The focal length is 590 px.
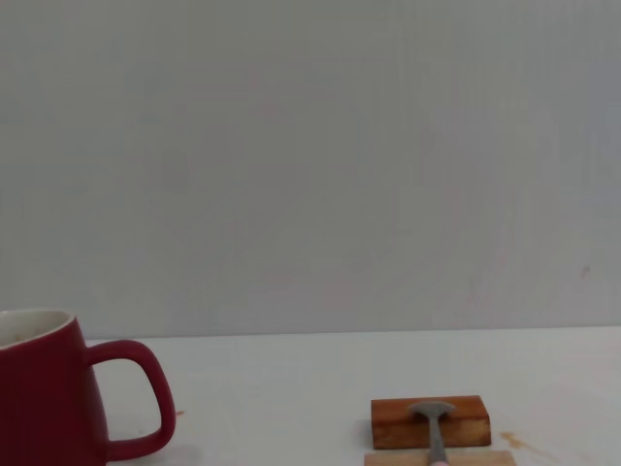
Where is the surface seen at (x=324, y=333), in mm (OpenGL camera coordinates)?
(7, -88, -522)

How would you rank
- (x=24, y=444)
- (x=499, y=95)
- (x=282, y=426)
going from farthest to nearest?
1. (x=499, y=95)
2. (x=282, y=426)
3. (x=24, y=444)

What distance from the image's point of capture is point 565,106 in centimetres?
45.7

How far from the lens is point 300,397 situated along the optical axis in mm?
391

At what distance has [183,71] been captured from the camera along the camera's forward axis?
1.577 feet

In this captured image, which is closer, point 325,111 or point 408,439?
point 408,439

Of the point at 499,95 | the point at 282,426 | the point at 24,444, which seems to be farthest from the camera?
the point at 499,95

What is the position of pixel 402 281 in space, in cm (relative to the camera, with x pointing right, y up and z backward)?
(7.3, -4.0, -50.3)

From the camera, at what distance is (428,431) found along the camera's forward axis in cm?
31.0

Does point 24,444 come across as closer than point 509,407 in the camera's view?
Yes

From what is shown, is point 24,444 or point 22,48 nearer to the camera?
point 24,444

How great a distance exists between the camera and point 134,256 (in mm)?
526

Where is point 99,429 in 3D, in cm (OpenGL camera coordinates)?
(-10.6, -9.5, -28.8)

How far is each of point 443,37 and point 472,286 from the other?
0.666 feet

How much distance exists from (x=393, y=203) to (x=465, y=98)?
0.100m

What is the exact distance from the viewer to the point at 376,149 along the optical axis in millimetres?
480

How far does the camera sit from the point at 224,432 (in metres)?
0.351

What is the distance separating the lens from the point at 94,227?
1.717 feet

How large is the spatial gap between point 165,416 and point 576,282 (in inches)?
13.72

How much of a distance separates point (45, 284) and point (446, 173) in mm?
373

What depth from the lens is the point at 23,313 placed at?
0.313m

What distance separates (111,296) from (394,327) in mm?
258

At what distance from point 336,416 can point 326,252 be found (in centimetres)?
17.4
